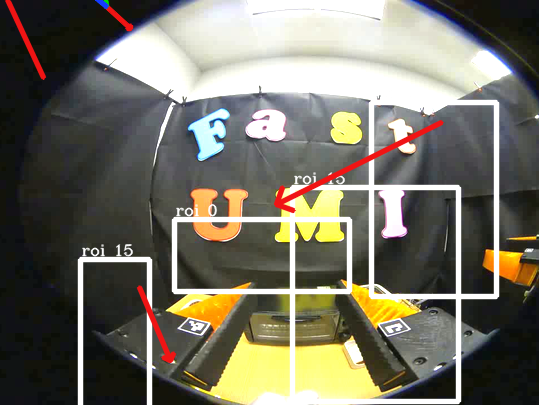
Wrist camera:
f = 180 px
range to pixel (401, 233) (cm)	73.3
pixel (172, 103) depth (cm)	96.5
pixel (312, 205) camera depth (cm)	83.2
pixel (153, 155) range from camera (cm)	86.2
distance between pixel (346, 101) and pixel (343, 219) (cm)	81.2
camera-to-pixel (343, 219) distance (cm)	79.7
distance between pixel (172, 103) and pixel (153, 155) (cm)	49.3
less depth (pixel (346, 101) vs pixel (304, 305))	pixel (304, 305)
